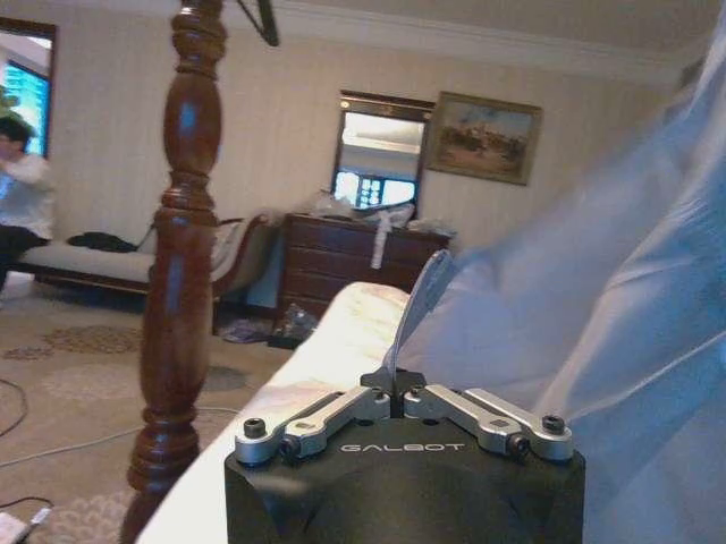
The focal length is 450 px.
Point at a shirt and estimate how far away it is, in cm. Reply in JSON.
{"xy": [26, 186], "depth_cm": 298.2}
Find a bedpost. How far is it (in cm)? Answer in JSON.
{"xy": [177, 316], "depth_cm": 63.6}
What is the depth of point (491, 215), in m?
3.58
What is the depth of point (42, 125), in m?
3.69
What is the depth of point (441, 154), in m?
3.55
